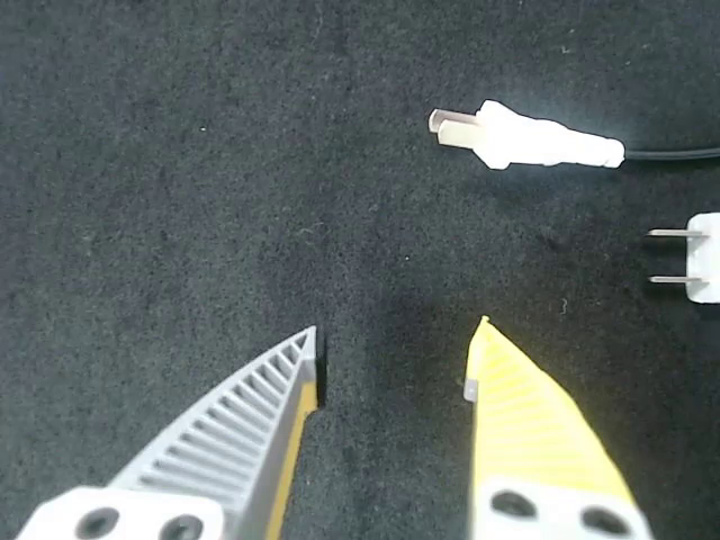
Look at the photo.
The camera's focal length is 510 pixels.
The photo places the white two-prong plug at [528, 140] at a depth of 14.1 cm.
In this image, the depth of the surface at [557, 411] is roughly 9.4 cm.
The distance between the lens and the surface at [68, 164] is 16.2 cm.
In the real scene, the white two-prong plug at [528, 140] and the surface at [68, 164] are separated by 13.9 cm, point to point.
